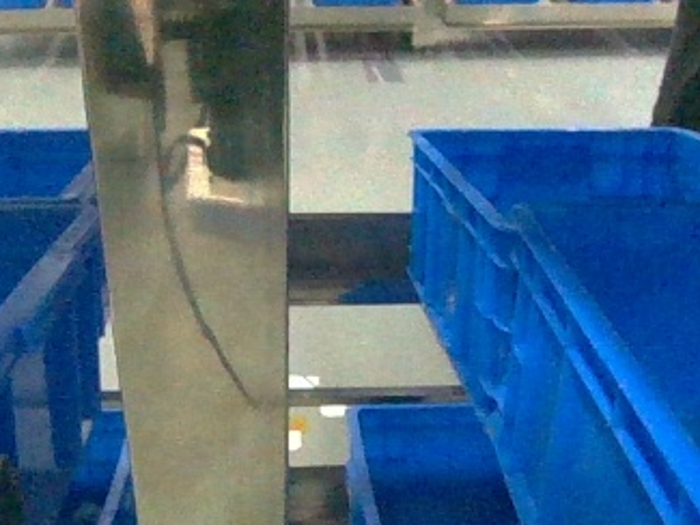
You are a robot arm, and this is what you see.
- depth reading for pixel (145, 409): 19.4 centimeters
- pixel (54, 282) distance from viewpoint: 47.2 centimeters
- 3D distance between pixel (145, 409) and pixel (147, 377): 0.9 centimeters
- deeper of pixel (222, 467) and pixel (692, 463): pixel (692, 463)
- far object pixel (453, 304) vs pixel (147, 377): pixel (453, 304)
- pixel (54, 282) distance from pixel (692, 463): 33.1 centimeters
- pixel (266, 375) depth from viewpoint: 19.5 centimeters
